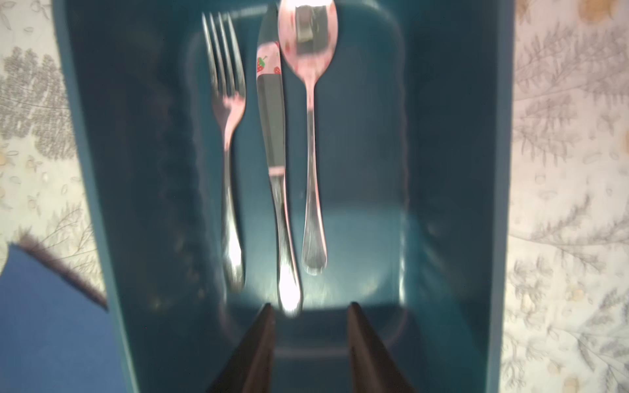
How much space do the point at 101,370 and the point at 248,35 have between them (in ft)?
0.875

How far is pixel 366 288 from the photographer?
0.157 metres

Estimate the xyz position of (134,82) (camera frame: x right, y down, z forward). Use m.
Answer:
(-0.087, -0.050, 0.108)

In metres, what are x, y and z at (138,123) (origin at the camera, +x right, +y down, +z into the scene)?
(-0.086, -0.032, 0.109)

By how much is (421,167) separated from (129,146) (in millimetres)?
153

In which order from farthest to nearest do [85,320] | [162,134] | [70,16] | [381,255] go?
[85,320], [381,255], [162,134], [70,16]

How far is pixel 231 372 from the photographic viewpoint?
0.199ft

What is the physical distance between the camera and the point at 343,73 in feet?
0.453

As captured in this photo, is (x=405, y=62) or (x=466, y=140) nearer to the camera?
(x=466, y=140)

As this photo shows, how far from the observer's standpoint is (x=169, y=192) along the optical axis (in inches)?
4.98

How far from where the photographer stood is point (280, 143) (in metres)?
0.145

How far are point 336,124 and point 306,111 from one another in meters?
0.021

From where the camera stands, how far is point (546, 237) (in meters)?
0.147

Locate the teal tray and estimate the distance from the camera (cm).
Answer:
(102, 170), 9.3 cm

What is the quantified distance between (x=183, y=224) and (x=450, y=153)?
5.98 inches

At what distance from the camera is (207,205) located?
0.153m

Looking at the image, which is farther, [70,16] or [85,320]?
[85,320]

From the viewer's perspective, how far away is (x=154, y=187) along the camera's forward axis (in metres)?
0.116
